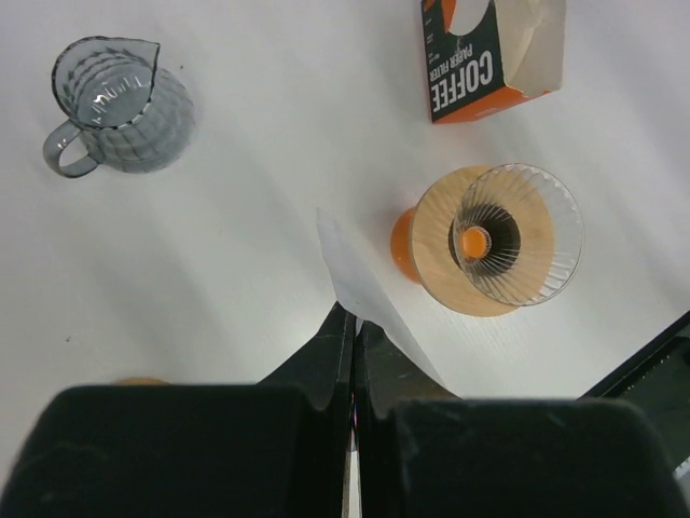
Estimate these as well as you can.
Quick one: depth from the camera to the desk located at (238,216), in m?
Looks like 0.439 m.
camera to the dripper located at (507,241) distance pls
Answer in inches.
Estimated at 13.3 in.
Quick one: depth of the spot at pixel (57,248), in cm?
41.1 cm, roughly.
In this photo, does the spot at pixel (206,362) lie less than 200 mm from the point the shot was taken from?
no
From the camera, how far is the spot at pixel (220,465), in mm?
Approximately 30 mm.
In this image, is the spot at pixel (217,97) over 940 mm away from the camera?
no
